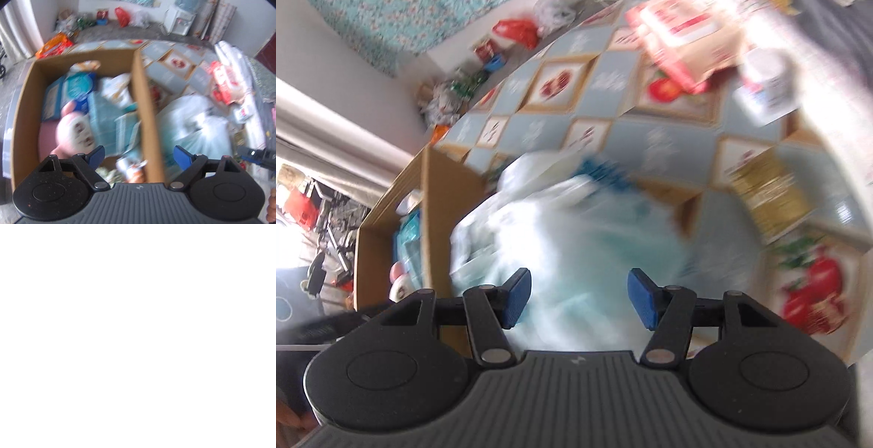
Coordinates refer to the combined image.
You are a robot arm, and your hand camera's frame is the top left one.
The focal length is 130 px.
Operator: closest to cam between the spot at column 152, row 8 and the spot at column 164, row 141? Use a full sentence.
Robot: Looking at the spot at column 152, row 8 and the spot at column 164, row 141, the camera sits closer to the spot at column 164, row 141.
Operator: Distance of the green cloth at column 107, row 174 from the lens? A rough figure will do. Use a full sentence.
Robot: The green cloth at column 107, row 174 is at a depth of 239 millimetres.
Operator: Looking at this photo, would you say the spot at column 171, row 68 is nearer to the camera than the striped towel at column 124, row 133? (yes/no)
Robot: no
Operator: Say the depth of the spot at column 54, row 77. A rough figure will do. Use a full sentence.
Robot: The camera sees the spot at column 54, row 77 at a depth of 299 millimetres.
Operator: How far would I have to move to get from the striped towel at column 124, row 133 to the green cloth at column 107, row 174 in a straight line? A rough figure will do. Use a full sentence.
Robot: As the crow flies, the striped towel at column 124, row 133 to the green cloth at column 107, row 174 is 92 millimetres.
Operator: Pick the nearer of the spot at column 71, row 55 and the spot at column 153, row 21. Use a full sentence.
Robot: Between the spot at column 71, row 55 and the spot at column 153, row 21, the one that comes first in depth is the spot at column 71, row 55.
